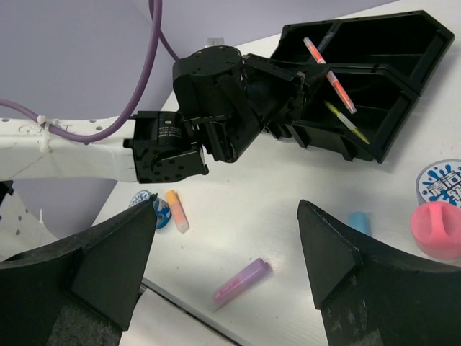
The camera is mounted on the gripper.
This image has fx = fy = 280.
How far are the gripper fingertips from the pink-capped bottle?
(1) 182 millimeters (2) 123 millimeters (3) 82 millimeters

(1)

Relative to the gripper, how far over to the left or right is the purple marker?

right by 13 millimeters

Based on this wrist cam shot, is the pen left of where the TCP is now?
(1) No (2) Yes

(1)

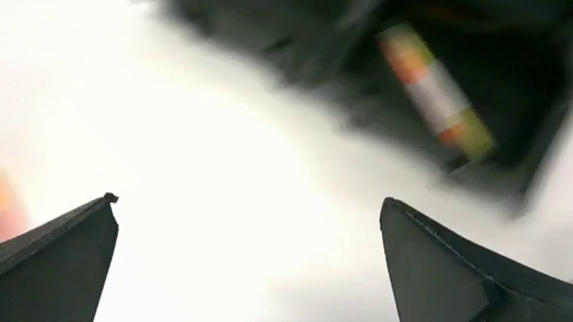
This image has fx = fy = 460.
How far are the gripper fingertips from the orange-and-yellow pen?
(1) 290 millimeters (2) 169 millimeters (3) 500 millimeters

(1)

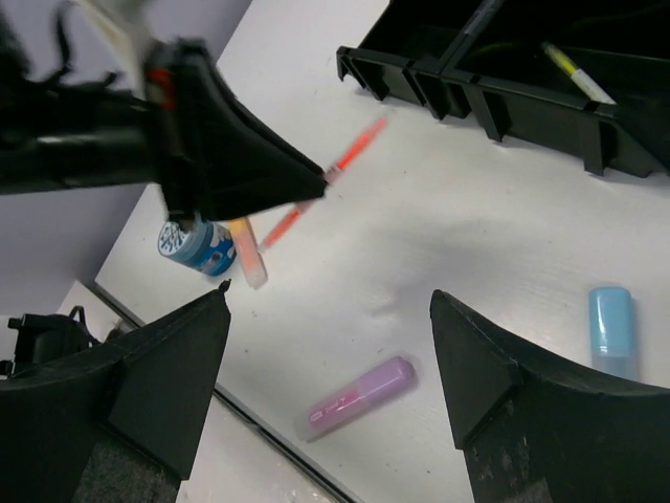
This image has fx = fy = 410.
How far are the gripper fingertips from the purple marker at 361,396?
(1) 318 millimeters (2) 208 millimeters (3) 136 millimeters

(2)

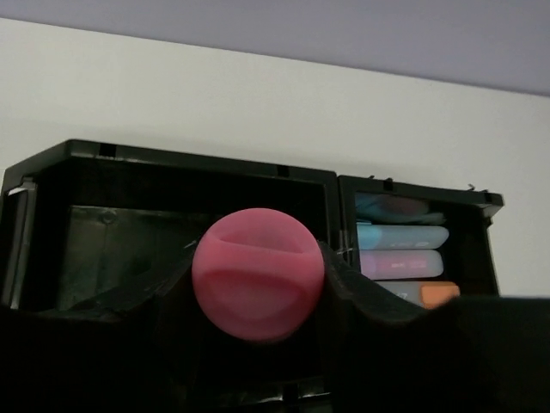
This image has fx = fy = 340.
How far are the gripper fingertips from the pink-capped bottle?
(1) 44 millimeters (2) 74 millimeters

(1)

